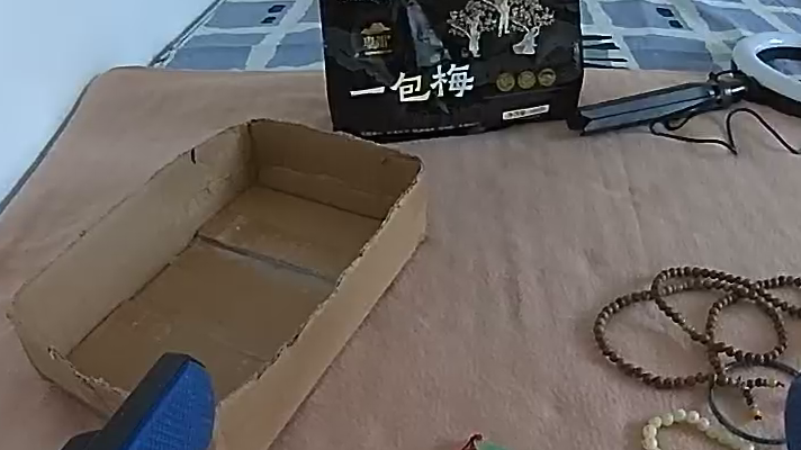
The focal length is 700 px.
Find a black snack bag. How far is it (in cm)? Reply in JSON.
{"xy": [430, 48], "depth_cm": 60.4}
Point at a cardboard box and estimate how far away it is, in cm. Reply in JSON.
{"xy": [254, 252], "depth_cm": 47.5}
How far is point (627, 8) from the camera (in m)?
1.012
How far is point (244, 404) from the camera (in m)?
0.302
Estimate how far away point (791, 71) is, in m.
0.826
